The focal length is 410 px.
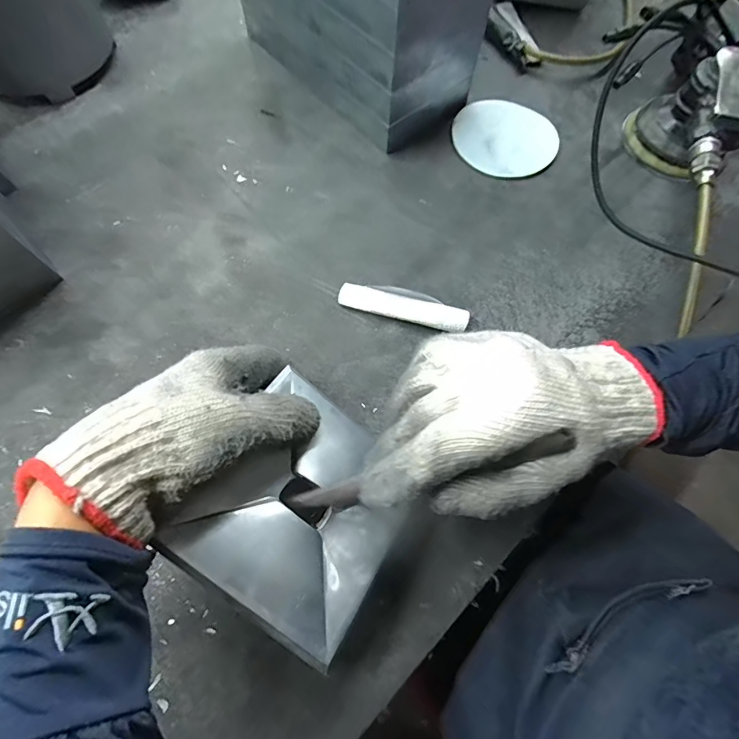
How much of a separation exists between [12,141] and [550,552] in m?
0.691

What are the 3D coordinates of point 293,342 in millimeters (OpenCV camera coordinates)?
(-68, -24, 365)

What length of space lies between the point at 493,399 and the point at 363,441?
101mm

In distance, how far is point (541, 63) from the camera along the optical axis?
0.517 metres

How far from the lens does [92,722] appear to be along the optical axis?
14.8cm

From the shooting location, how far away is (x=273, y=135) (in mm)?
462

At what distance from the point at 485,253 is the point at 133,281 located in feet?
1.114

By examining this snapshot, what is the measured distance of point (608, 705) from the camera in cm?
28.5

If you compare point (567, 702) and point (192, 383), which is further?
point (567, 702)

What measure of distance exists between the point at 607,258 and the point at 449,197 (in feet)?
0.564

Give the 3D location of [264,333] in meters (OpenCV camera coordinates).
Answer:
(-0.095, -0.032, 0.369)

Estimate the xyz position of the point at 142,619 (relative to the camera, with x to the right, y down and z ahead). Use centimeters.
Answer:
(-10.5, 11.6, 18.9)

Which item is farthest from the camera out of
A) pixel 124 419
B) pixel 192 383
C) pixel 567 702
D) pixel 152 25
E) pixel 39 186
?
pixel 152 25

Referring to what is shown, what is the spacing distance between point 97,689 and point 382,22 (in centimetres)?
47.6

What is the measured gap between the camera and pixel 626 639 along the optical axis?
306 millimetres

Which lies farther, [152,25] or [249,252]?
[152,25]

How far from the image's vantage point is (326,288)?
38.6 cm

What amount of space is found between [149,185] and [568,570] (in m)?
0.545

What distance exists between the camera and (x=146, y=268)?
1.270 ft

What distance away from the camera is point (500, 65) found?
514 millimetres

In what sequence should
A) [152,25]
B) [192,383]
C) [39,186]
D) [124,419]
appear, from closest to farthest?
[124,419], [192,383], [39,186], [152,25]

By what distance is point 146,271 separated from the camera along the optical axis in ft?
1.266
